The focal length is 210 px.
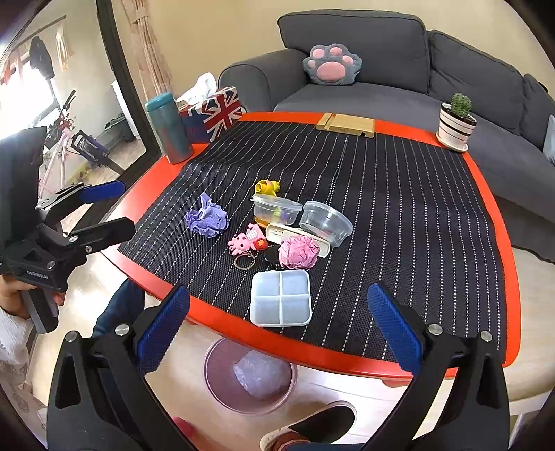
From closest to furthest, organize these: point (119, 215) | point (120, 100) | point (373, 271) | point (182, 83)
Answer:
point (373, 271)
point (119, 215)
point (182, 83)
point (120, 100)

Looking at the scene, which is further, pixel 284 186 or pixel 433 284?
pixel 284 186

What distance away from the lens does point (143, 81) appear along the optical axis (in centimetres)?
97.8

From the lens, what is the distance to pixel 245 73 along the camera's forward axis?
0.610 metres

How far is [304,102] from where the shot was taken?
26.38 inches

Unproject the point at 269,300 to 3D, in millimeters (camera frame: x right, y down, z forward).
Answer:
(-8, 72, 194)

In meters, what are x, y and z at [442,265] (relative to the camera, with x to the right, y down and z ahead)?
(0.198, 0.048, 0.196)

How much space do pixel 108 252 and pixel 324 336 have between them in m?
0.360

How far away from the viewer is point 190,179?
376mm

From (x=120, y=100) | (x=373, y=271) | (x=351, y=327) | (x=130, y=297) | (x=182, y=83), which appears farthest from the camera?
(x=120, y=100)

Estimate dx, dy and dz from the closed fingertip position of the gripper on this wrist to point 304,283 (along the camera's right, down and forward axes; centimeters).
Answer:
(2.5, 2.0, 7.1)

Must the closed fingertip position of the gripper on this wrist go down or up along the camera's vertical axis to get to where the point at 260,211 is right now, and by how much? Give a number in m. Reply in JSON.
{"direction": "up", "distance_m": 0.051}

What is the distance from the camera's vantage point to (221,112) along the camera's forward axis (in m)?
0.469

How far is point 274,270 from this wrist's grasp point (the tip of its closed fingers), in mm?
101

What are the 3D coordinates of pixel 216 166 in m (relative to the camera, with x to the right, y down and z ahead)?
(-0.111, -0.108, 0.374)

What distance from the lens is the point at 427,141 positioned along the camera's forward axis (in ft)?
1.212

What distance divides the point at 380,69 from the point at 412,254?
1.034 meters

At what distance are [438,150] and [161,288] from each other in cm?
56.4

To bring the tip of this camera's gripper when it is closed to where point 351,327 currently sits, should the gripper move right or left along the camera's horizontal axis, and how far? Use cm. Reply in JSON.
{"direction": "right", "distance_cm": 7.0}

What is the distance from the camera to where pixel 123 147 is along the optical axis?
194.8 cm

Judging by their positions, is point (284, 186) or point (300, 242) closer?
point (300, 242)

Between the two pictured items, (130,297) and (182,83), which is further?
(182,83)

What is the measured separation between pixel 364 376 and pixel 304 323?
84mm

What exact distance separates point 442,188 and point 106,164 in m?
1.903

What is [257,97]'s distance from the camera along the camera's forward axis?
67.0 centimetres

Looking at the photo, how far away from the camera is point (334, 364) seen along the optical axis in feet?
0.517

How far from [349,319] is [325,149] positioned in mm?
304
